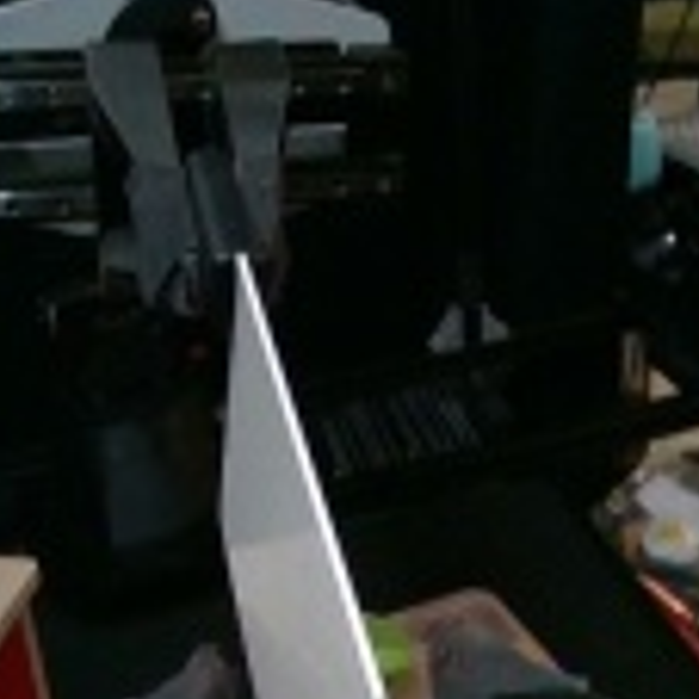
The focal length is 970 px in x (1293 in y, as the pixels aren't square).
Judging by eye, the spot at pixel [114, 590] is 69 cm from the camera.
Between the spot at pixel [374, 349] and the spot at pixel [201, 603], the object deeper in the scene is the spot at pixel [374, 349].
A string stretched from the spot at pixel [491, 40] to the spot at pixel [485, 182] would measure 9 cm.
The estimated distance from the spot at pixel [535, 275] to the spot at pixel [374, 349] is 16 cm.
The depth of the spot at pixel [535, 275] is 91 cm.
